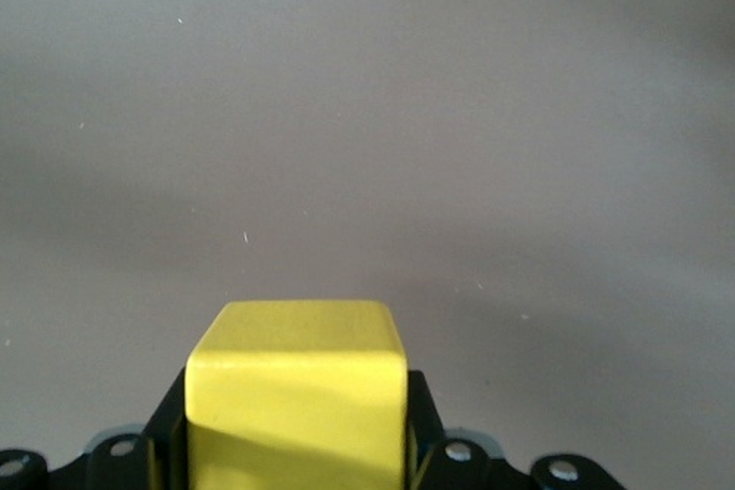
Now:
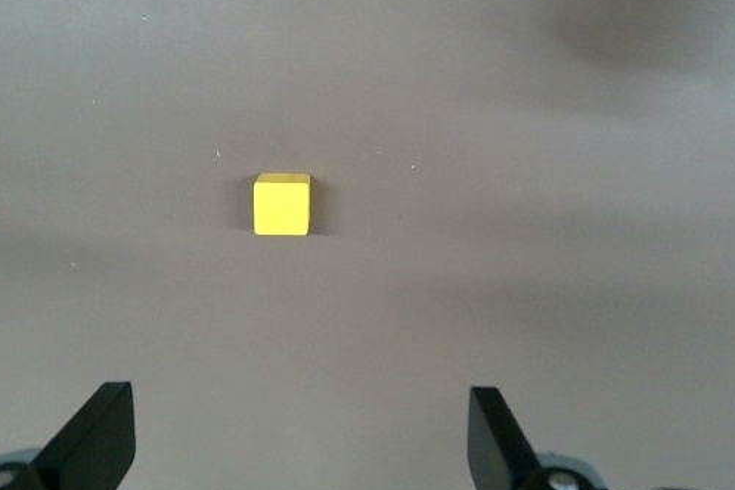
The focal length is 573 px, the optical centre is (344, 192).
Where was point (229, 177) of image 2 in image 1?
[256, 274]
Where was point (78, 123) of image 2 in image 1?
[55, 150]
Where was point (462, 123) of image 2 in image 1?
[612, 268]
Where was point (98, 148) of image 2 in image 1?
[75, 191]
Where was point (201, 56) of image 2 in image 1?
[251, 93]
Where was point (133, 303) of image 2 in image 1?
[82, 411]
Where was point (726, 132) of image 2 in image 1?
out of view
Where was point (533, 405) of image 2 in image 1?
out of view
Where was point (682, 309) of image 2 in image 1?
out of view
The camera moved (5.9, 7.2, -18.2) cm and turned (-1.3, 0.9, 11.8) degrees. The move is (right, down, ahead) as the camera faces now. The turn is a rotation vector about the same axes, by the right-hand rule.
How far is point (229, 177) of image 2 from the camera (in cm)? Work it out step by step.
In image 1: (256, 274)
Lens distortion: small
Corrected for the turn = (256, 274) rotated by (1.3, -0.9, -11.8) degrees = (264, 278)
Shift in y = 278 - 177 = 101 px
Pixels from centre = 278 - 192 = 86 px
Depth = (focal length × move down - pixels from centre × move ahead) / shift = (573 × 7.2 - 86 × (-18.2)) / 101 = (4125.6 - (-1565.2)) / 101 = 5690.8 / 101 = 56.3 cm
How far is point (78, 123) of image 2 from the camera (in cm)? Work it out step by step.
In image 1: (55, 150)
Lens distortion: small
Corrected for the turn = (55, 150) rotated by (1.3, -0.9, -11.8) degrees = (40, 198)
Shift in y = 198 - 123 = 75 px
Pixels from centre = 198 - 192 = 6 px
Depth = (focal length × move down - pixels from centre × move ahead) / shift = (573 × 7.2 - 6 × (-18.2)) / 75 = (4125.6 - (-109.2)) / 75 = 4234.8 / 75 = 56.5 cm
